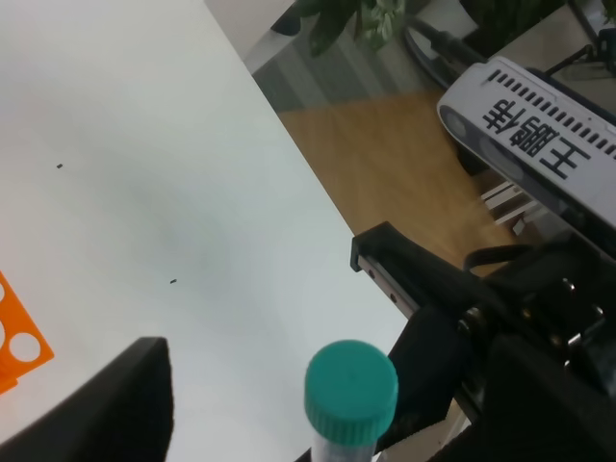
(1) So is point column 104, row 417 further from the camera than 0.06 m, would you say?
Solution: Yep
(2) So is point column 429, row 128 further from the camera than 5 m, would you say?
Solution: Nope
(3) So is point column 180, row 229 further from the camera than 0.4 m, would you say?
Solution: Yep
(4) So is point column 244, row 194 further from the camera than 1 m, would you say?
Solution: Nope
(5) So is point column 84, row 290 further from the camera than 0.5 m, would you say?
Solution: Nope
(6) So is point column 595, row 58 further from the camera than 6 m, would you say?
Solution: Nope
